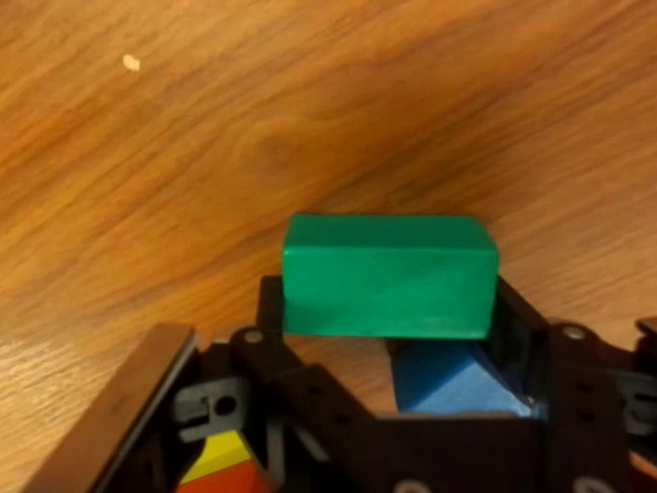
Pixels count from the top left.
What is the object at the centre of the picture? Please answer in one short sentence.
It is a green rectangular block.
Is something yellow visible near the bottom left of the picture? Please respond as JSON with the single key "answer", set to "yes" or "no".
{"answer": "yes"}
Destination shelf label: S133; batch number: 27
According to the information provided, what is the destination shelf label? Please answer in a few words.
Shelf label S133
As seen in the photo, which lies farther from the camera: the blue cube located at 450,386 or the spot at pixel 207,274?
spot at pixel 207,274
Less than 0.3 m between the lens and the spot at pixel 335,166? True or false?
True
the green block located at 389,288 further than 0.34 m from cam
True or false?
False
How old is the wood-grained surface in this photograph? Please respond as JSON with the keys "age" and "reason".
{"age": null, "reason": "The age of the surface cannot be determined from the photograph."}
